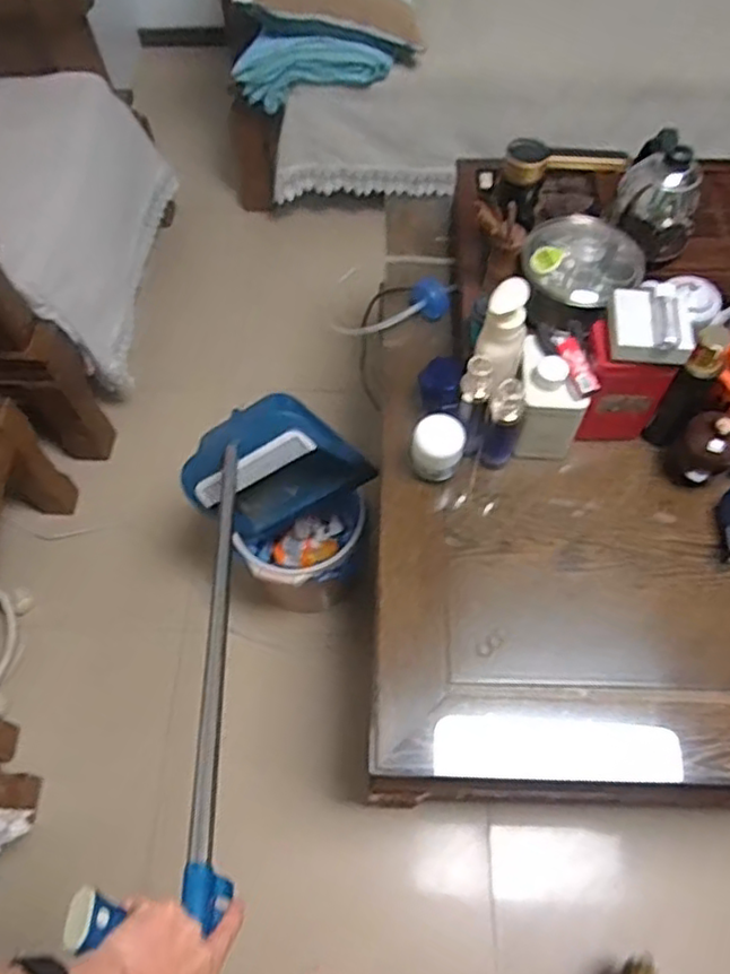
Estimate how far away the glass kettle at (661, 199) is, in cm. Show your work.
Edges: (677, 130), (644, 256)
Real size ≈ 19.6 cm
Size in the image = √((677 - 644)² + (256 - 130)²) = 130 px
Focal length ≈ 720 px
Distance = focal length · real size / size in the image = 720 · 19.6 / 130 = 108.6 cm
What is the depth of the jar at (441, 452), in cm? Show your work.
Edges: (438, 413), (438, 483)
Real size ≈ 10.0 cm
Size in the image = 483 - 413 = 70 px
Distance = focal length · real size / size in the image = 720 · 10.0 / 70 = 102.9 cm
